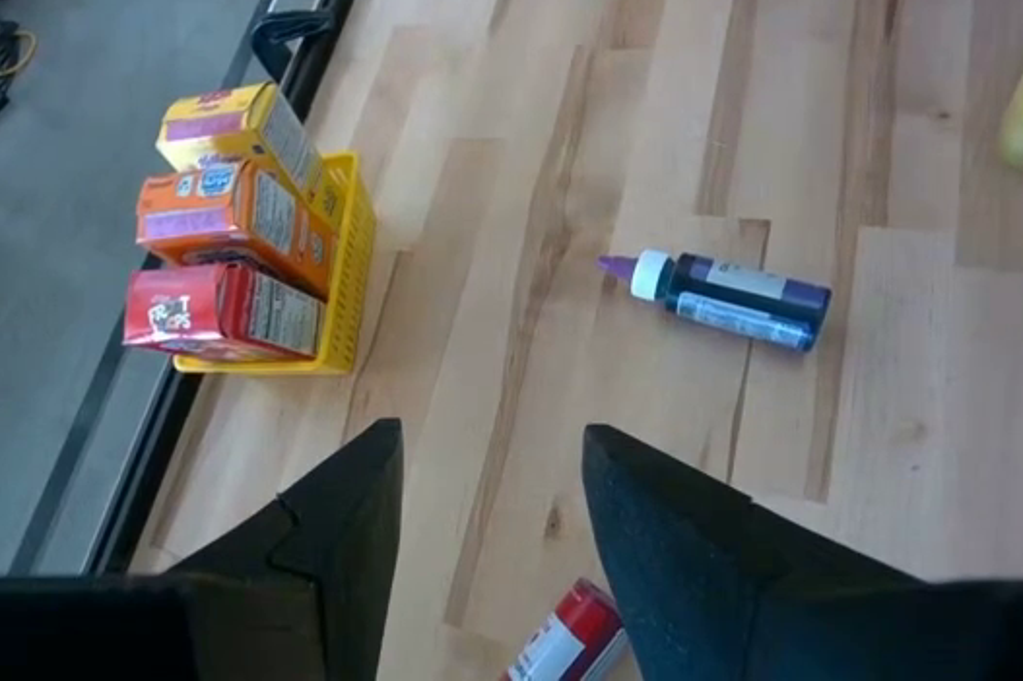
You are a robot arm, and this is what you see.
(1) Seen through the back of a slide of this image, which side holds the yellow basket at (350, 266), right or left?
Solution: right
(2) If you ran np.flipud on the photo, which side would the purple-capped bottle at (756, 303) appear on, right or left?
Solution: right
